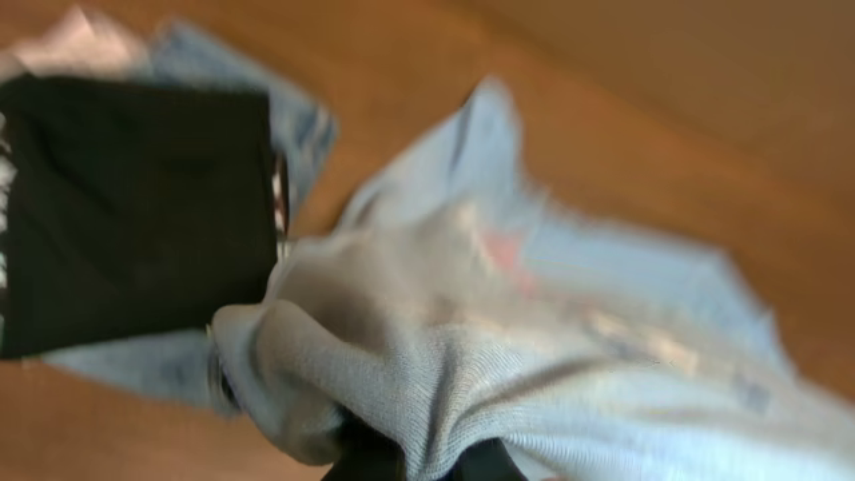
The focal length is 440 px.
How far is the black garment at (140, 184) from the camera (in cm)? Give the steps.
Actual size ≈ 20.6 cm
Edges: (140, 83), (140, 334)
Apparent size = 334 - 83 = 251 px
Distance from the camera = focal length × actual size / apparent size = 440 × 20.6 / 251 = 36.1 cm
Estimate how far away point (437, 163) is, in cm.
52.1
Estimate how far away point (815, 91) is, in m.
0.512
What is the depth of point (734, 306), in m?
0.583
